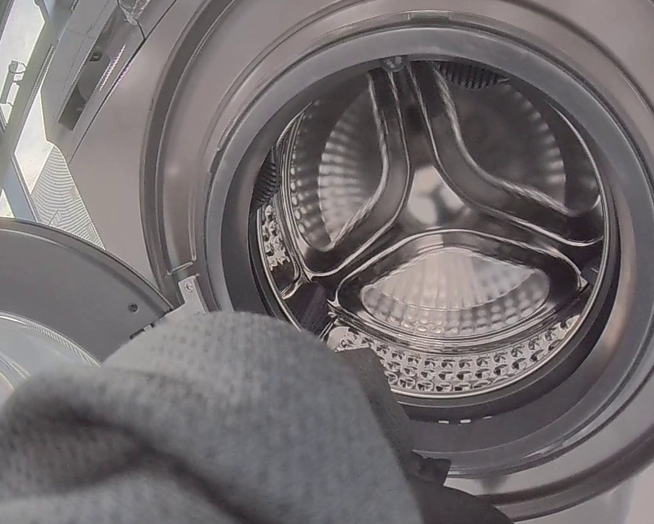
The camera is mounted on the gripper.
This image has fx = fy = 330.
Checking: how far is pixel column 384, row 109 from my camera right now?
[a] 9.4 inches
[b] 31.7 inches
[c] 58.2 inches
[d] 17.2 inches
=> d
Which one's nearer, pixel column 179, row 118 or pixel column 15, row 48?
[a] pixel column 179, row 118
[b] pixel column 15, row 48
=> a
How far are pixel column 179, row 118 and pixel column 96, row 213 from each other?
[a] 7.0 inches
[b] 10.3 inches
=> a
Depth check: which is nearer the camera, pixel column 471, row 298 or pixel column 249, row 99?
[a] pixel column 471, row 298
[b] pixel column 249, row 99
=> b
farther from camera: pixel column 1, row 70 or pixel column 96, row 213?
[a] pixel column 1, row 70
[b] pixel column 96, row 213
=> a
What's the as-the-crow-flies distance from pixel column 15, row 48 to pixel column 471, row 298?
[a] 196.2 inches
[b] 104.5 inches
[c] 55.7 inches
=> b
